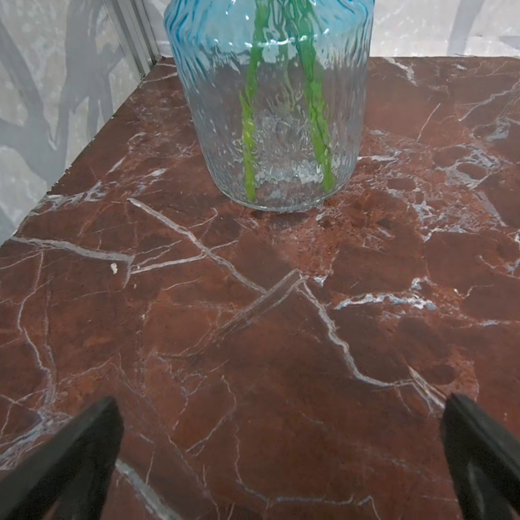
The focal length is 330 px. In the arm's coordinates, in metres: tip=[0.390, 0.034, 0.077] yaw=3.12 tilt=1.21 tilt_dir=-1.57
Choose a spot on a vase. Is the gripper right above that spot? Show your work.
Vase: at (270, 6)
Where the gripper would land: (293, 457)
Offset right in the image: about 0.002 m
Offset up in the image: about 0.152 m
Image right, in the arm's axes = (cos(yaw), sin(yaw)) = (cos(3.12), sin(3.12)) = (-1.000, 0.022)
Image up, in the arm's axes = (-sin(yaw), cos(yaw)) = (-0.022, -1.000)
Move = offset right * image right + offset up * image up = 0.002 * (-1.000, 0.022) + 0.152 * (-0.022, -1.000) = (-0.005, -0.152) m
New position = tip + move = (0.390, 0.034) + (-0.005, -0.152) = (0.385, -0.118) m
Length of the move = sqrt((-0.005)^2 + (-0.152)^2) = 0.152 m
Lined up (within 0.02 m)? 0.152 >= 0.02, so no
